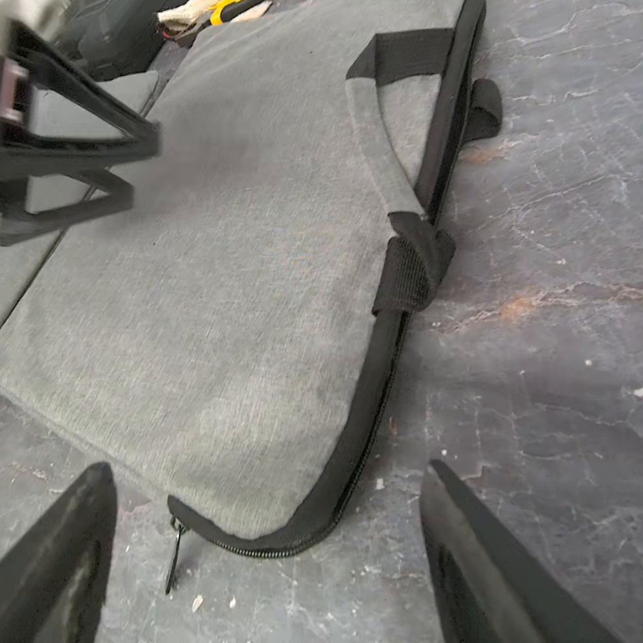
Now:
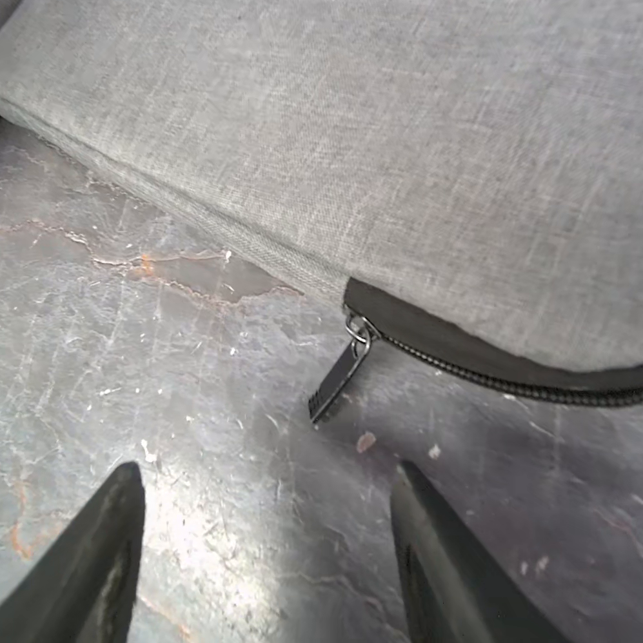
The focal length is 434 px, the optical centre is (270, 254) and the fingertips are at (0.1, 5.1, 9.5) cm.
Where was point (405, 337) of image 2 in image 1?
[191, 529]
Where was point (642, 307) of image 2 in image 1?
[272, 499]
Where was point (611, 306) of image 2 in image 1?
[261, 500]
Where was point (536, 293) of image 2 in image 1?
[234, 496]
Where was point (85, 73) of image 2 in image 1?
[44, 365]
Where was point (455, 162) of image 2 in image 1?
[212, 420]
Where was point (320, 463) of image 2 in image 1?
[171, 624]
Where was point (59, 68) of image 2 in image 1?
[29, 362]
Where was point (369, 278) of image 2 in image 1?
[173, 494]
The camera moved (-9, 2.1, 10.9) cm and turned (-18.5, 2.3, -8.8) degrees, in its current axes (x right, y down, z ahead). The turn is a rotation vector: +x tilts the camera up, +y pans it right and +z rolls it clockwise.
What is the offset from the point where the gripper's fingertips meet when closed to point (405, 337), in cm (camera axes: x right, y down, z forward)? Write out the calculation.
Match in image 1: (191, 529)
Lens distortion: small
Without the rotation = (191, 529) rotated by (18.5, -2.3, 8.8) degrees = (158, 349)
Parallax in x = 158 - 405 = -247 px
Pixels from centre = 158 - 270 = -112 px
Depth = (focal length · move right - pixels from centre · move ahead) / parallax = (434 · (-9) - (-112) · 10.9) / (-247) = (-3906 - (-1220.8)) / (-247) = -2685.2 / (-247) = 10.9 cm
Right of the camera = (x - centre x) · depth / focal length = (405 - 270) · 10.9 / 434 = 3.4 cm
Down from the camera = (y - centre y) · depth / focal length = (337 - 254) · 10.9 / 434 = 2.1 cm
Offset = (right, down, depth) - fingertips = (3.4, 2.1, 10.9) - (0.1, 5.1, 9.5) = (3.3, -3.0, 1.4) cm
Between the fingers? no
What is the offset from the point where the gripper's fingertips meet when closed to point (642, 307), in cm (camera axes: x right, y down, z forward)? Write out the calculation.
Match in image 1: (272, 499)
Lens distortion: small
Without the rotation = (272, 499) rotated by (18.5, -2.3, 8.8) degrees = (232, 335)
Parallax in x = 232 - 642 = -410 px
Pixels from centre = 232 - 270 = -38 px
Depth = (focal length · move right - pixels from centre · move ahead) / parallax = (434 · (-9) - (-38) · 10.9) / (-410) = (-3906 - (-414.2)) / (-410) = -3491.8 / (-410) = 8.5 cm
Right of the camera = (x - centre x) · depth / focal length = (642 - 270) · 8.5 / 434 = 7.3 cm
Down from the camera = (y - centre y) · depth / focal length = (307 - 254) · 8.5 / 434 = 1.0 cm
Offset = (right, down, depth) - fingertips = (7.3, 1.0, 8.5) - (0.1, 5.1, 9.5) = (7.2, -4.1, -1.0) cm
Between the fingers? no
